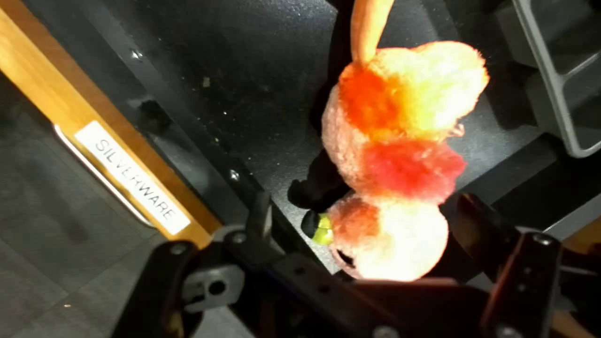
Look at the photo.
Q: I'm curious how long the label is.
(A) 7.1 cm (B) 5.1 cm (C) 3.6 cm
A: (A)
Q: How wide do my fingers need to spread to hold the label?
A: 1.3 cm
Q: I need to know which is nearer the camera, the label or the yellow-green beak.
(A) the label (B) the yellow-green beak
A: (A)
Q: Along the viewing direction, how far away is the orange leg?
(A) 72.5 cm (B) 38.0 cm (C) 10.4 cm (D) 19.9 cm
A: (D)
